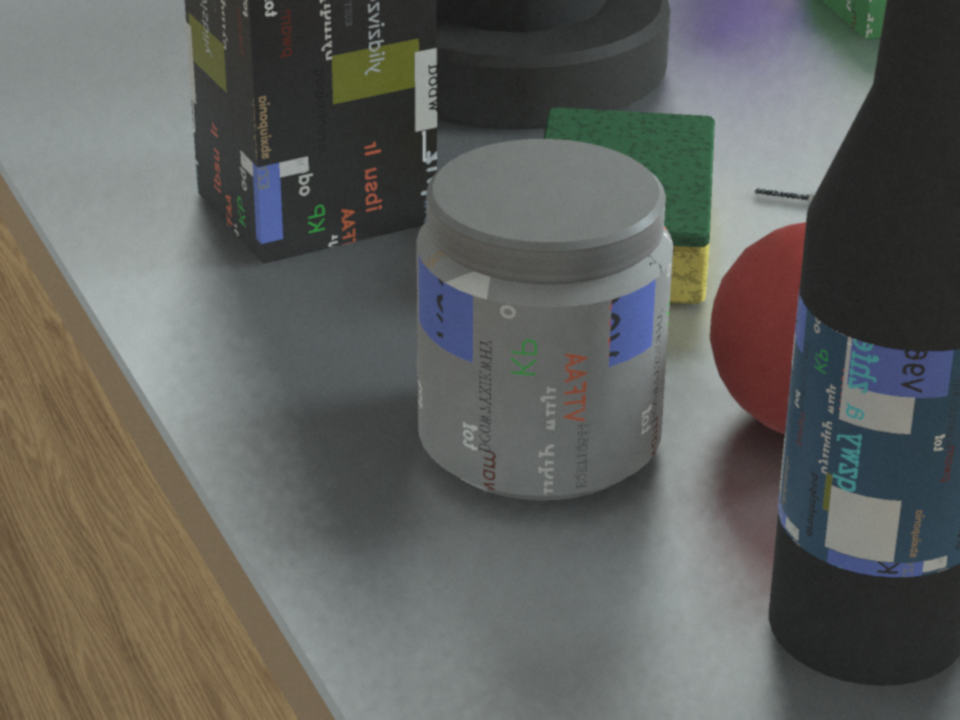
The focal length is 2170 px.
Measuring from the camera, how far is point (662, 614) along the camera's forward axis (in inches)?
26.31

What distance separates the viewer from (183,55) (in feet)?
3.38

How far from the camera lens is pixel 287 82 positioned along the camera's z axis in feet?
2.69

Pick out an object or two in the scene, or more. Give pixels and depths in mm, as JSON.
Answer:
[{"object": "bolt", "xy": [785, 194], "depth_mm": 904}]

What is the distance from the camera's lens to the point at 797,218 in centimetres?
89.2

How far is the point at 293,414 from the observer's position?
30.05 inches

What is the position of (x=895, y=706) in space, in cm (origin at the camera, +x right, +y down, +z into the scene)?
(12.1, 10.1, 63.2)

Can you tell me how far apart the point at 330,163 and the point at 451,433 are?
17.4 cm

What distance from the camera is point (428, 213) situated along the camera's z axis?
2.282 feet

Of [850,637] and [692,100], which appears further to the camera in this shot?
[692,100]

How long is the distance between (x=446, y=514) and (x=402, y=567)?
0.03 metres

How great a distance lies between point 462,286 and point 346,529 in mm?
89

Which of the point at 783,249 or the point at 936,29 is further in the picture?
the point at 783,249

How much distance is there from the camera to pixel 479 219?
681mm

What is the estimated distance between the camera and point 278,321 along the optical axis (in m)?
0.82

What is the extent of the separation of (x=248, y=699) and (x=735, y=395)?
2.932 feet

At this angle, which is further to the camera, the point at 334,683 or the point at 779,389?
the point at 779,389

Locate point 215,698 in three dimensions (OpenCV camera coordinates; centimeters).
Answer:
(-19.0, 24.3, 156.4)
